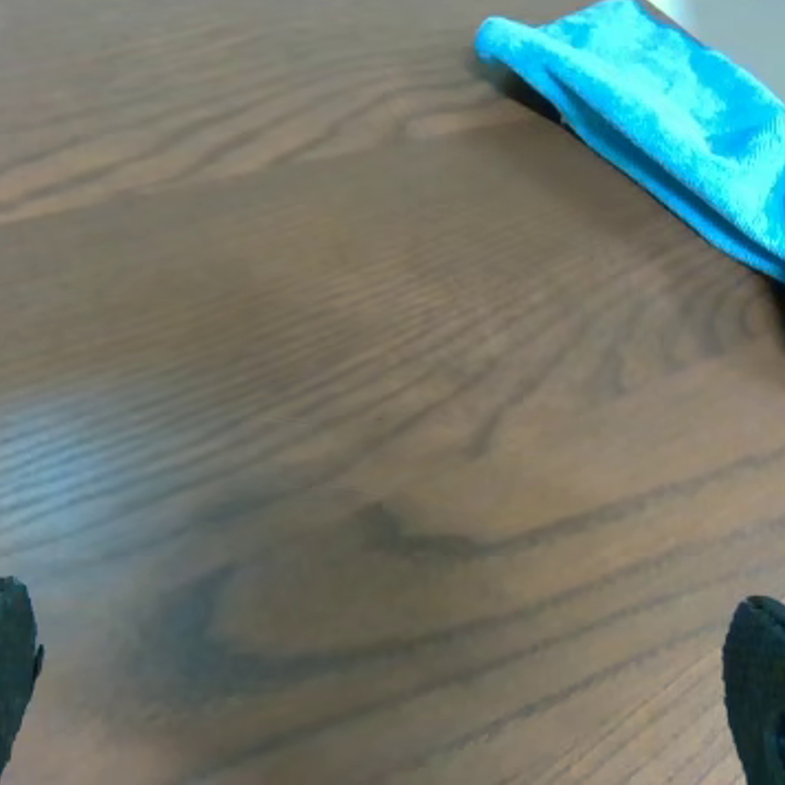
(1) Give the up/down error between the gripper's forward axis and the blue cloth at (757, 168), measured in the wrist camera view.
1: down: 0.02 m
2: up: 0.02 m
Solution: 2
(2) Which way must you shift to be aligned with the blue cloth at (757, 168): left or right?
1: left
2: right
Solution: 2
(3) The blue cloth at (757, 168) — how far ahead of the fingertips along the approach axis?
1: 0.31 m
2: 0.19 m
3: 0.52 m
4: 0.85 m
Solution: 1
